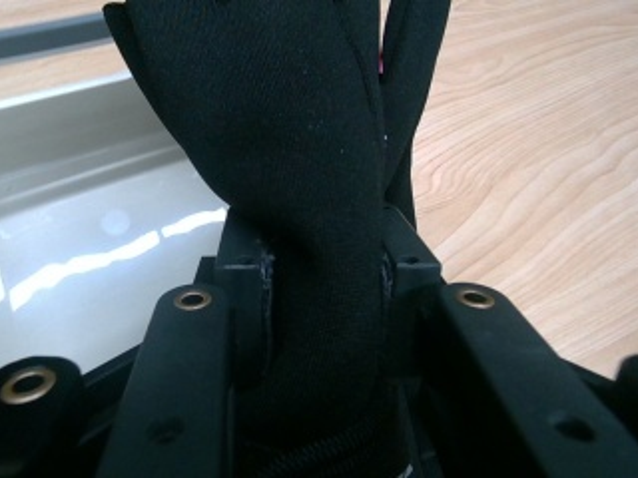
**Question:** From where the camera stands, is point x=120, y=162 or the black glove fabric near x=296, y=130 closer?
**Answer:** the black glove fabric near x=296, y=130

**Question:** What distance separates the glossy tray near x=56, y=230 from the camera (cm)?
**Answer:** Approximately 22.4 centimetres.

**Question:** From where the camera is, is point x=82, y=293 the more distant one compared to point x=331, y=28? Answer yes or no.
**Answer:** Yes.

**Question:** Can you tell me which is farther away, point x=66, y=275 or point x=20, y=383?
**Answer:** It's point x=66, y=275.

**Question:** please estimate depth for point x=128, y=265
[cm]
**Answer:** Around 22.8 centimetres.

